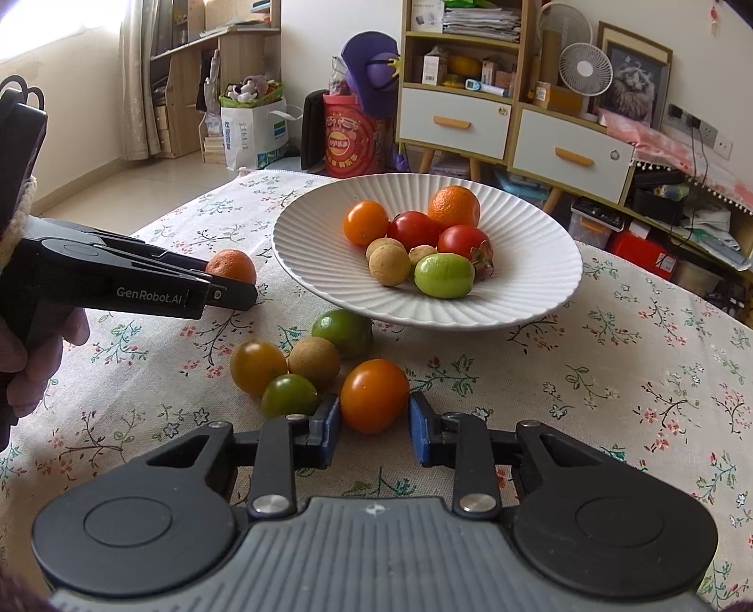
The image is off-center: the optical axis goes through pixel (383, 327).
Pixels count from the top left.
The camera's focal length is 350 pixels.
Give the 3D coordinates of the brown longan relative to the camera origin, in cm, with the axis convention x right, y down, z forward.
[-2.7, 2.0, 15.9]
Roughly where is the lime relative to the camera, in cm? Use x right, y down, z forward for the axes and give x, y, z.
[-1.6, 0.6, 17.5]
